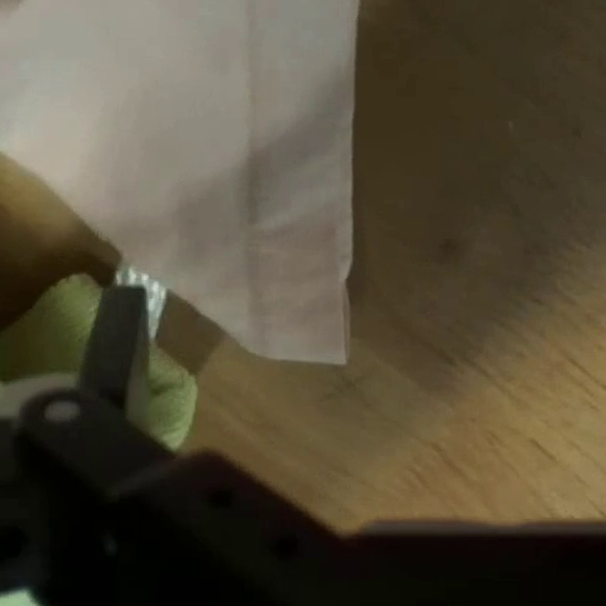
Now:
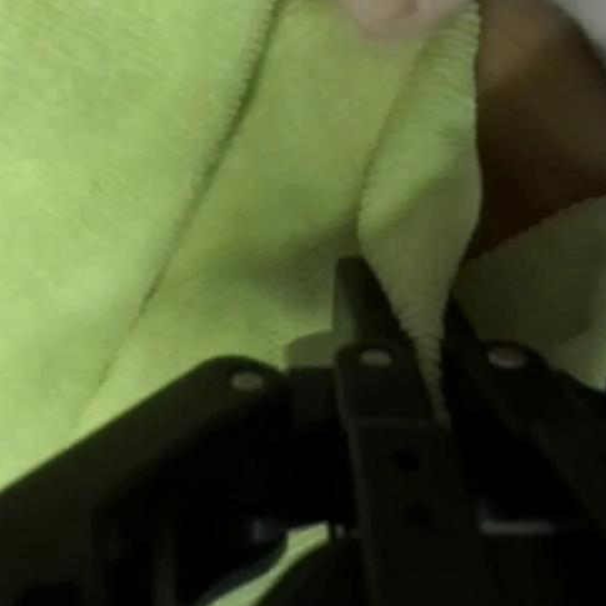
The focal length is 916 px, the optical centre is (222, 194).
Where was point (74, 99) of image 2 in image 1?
out of view
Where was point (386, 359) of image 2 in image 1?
on the gripper
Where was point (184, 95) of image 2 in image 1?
out of view
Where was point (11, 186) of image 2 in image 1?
out of view
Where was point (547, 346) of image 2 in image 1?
moved
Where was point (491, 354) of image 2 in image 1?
on the gripper
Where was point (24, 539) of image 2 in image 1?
on the gripper
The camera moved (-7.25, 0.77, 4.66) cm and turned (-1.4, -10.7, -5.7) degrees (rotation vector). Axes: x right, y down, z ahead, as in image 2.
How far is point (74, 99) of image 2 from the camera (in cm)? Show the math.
Match in image 1: out of view, so can't triangulate
Depth: about 16.2 cm
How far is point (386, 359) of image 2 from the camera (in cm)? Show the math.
Match in image 1: it moves with the camera, so can't triangulate
Depth: about 12.7 cm
